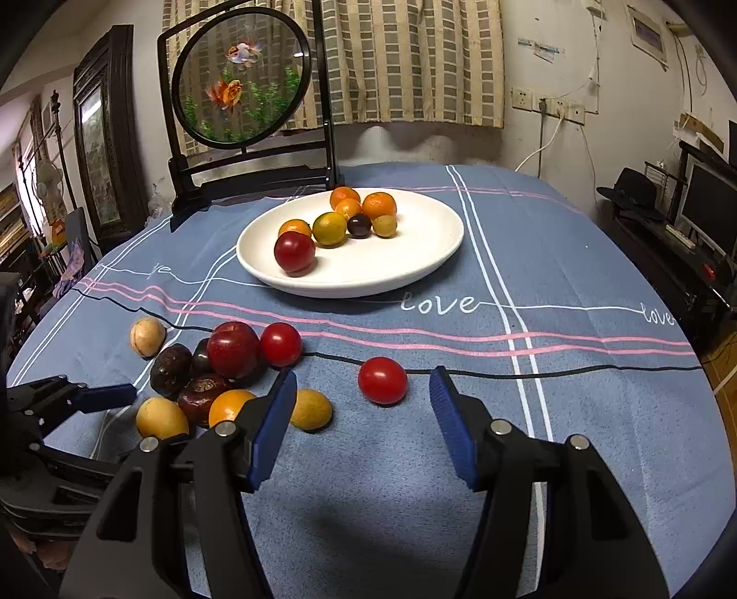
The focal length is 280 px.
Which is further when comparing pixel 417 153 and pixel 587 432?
pixel 417 153

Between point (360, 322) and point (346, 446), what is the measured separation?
0.103 m

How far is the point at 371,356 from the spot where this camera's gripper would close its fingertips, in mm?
67

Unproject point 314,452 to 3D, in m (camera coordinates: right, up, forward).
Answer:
(-0.029, -0.087, 0.145)

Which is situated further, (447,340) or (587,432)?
(447,340)

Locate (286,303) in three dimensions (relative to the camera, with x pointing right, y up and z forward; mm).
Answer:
(-73, -3, 255)

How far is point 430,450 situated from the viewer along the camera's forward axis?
0.139m

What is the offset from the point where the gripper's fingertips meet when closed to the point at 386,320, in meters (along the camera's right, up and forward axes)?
(0.016, 0.021, 0.096)

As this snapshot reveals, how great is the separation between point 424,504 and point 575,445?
89mm

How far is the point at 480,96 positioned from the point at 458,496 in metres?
1.054

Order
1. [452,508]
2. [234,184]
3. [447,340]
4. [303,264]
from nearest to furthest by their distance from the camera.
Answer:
[452,508], [447,340], [303,264], [234,184]

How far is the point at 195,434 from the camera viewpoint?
151 millimetres

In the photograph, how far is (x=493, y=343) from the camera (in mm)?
188

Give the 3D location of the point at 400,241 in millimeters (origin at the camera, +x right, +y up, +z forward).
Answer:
(41, 68, 321)

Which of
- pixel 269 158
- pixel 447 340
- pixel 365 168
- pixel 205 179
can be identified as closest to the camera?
pixel 447 340

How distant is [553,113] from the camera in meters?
0.744

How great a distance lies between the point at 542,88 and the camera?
2.293 feet

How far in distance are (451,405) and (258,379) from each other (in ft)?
0.484

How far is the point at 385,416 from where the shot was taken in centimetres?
16.0

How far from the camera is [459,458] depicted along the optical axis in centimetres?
7.4

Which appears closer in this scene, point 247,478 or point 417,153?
point 247,478

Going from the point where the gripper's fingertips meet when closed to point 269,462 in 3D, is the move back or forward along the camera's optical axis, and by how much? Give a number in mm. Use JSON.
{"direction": "back", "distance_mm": 56}

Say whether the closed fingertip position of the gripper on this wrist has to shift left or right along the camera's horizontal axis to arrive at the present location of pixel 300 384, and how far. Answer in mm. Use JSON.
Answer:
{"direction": "left", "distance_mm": 45}

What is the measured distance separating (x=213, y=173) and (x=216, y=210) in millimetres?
921

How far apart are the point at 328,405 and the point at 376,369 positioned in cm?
3.5

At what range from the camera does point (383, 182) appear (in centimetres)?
49.4

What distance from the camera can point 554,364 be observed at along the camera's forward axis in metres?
0.163
